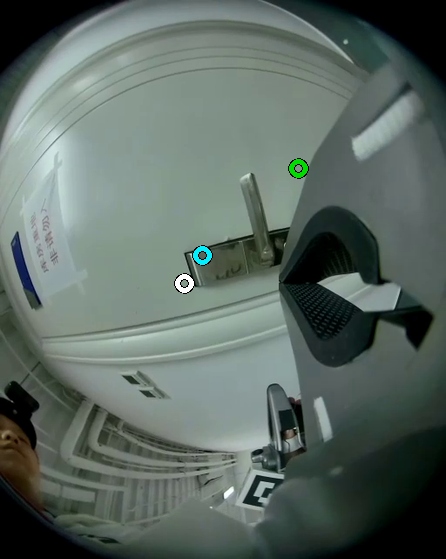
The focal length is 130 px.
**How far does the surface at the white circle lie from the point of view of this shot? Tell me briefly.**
Around 25.0 cm.

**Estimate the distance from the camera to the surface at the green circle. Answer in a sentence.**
The camera is 18.9 cm from the surface at the green circle.

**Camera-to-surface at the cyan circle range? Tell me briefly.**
22.5 cm.

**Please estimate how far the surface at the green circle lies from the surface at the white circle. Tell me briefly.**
Around 32.2 cm, point to point.

